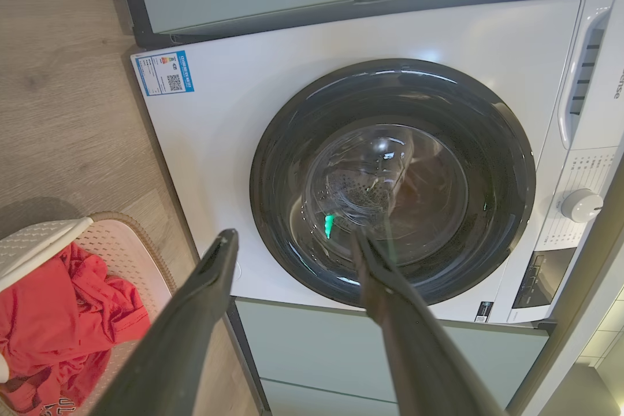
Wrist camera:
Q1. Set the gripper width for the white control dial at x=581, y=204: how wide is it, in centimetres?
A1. 5.4

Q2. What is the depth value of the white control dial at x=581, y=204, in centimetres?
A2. 42.9

